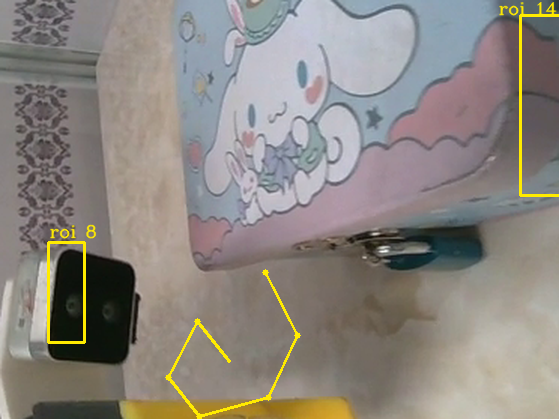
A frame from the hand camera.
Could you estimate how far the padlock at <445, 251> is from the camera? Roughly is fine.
8 in.
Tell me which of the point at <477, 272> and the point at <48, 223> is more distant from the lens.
The point at <48, 223>.
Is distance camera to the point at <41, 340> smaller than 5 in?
No.
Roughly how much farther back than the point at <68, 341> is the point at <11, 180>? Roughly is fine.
21 in.
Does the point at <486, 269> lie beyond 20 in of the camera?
No.
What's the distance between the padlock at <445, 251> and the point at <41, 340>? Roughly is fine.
6 in.
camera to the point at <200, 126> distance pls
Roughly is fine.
10 in.
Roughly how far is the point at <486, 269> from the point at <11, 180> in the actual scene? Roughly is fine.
27 in.
